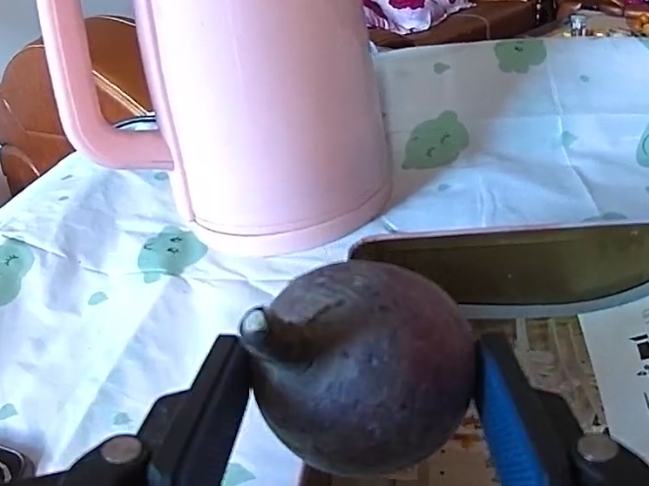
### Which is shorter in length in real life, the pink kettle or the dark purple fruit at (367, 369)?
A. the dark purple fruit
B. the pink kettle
A.

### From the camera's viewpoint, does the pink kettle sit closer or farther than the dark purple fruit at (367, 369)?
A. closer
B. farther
B.

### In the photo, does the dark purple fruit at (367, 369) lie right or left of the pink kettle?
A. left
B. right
B.

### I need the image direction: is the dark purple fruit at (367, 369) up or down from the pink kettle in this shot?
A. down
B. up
A.

